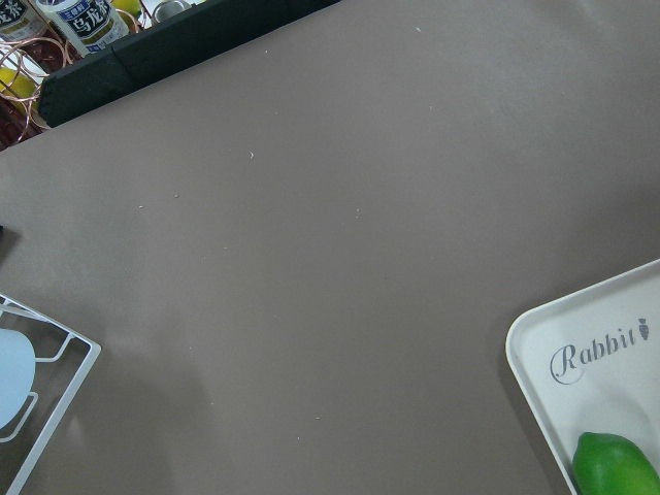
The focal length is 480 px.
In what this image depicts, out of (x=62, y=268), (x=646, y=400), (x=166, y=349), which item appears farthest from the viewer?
(x=62, y=268)

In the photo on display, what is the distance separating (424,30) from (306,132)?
0.540 feet

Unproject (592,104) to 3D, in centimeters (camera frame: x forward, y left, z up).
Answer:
(44.5, -24.4, 13.6)

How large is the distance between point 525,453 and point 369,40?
1.343 ft

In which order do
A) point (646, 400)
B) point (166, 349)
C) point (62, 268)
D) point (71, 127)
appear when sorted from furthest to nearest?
1. point (71, 127)
2. point (62, 268)
3. point (166, 349)
4. point (646, 400)

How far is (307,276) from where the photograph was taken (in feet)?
1.398

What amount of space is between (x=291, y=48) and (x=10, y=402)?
406 mm

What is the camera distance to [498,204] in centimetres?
42.6

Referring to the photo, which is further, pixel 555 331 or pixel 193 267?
pixel 193 267

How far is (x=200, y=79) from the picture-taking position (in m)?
0.508

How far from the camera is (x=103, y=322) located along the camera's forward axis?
1.431 ft

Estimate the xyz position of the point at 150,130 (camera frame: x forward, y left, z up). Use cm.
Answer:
(49.6, 18.7, 12.4)

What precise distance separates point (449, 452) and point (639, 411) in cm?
14.7

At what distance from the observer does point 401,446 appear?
373 millimetres

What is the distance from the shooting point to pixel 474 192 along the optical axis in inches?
17.02

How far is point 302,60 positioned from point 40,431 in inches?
16.79

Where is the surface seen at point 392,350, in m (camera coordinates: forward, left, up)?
(0.397, -0.051, -0.083)

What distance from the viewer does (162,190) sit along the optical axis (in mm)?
472

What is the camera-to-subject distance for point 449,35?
19.21 inches

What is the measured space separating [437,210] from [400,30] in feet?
0.674

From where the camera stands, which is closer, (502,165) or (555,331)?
(555,331)

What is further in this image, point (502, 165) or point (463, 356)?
point (502, 165)

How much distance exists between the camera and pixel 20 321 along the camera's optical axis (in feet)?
1.454
